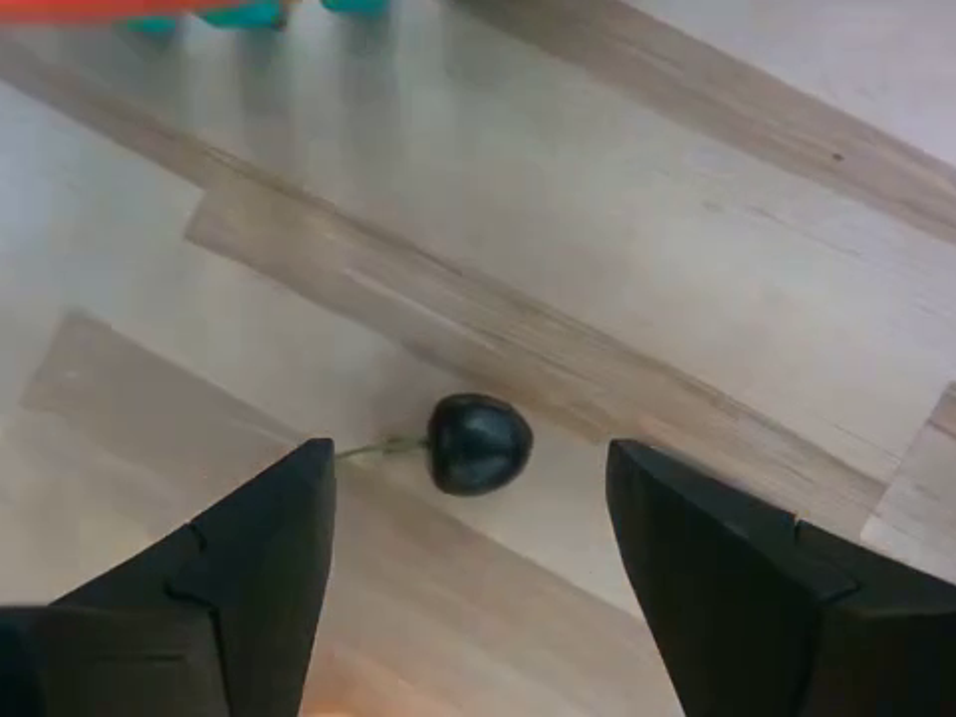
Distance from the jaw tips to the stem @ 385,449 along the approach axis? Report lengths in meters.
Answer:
about 0.052 meters
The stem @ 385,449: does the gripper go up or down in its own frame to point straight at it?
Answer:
down
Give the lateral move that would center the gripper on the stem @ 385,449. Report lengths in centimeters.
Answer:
left 2.1 centimeters
